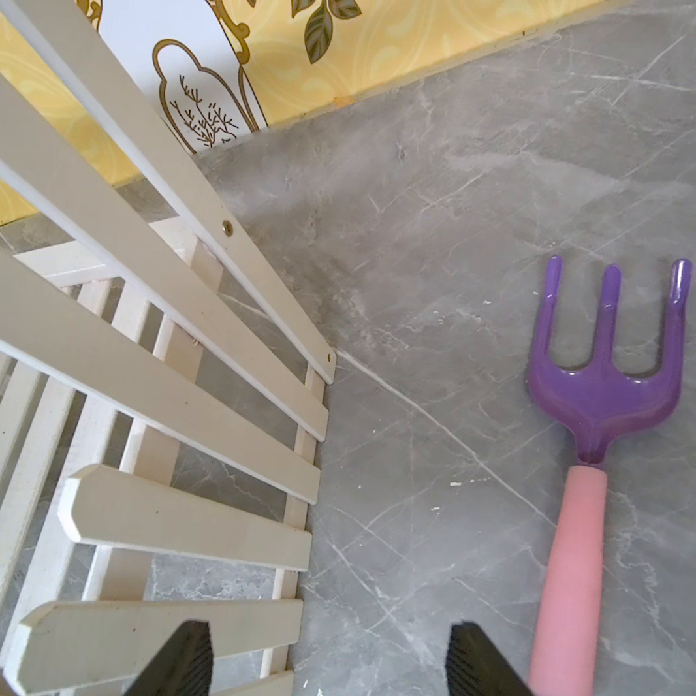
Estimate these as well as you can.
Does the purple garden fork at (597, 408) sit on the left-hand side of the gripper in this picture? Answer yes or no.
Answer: No.
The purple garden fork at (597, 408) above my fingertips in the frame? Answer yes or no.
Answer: Yes.
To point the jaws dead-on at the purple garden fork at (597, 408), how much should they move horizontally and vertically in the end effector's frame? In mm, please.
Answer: It's 146 mm right and 24 mm down in the gripper's frame.
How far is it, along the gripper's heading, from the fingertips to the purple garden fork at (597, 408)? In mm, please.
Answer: Around 147 mm forward.
